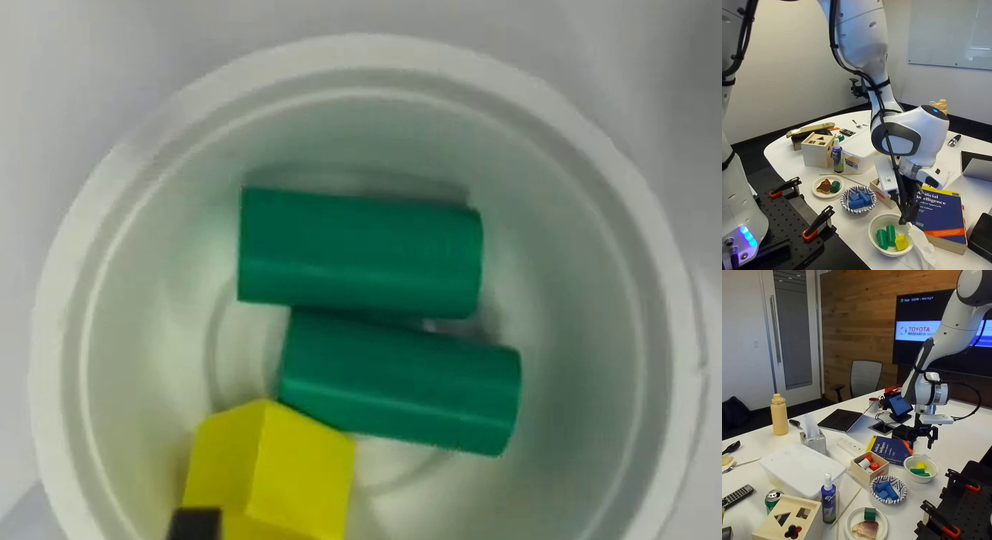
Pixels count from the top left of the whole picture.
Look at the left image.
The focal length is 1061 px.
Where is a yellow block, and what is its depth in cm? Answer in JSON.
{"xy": [272, 482], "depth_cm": 25.6}
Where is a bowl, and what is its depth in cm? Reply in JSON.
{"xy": [580, 260], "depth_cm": 26.6}
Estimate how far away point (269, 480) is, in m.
0.26
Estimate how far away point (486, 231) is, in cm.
28.3
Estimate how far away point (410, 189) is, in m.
0.28
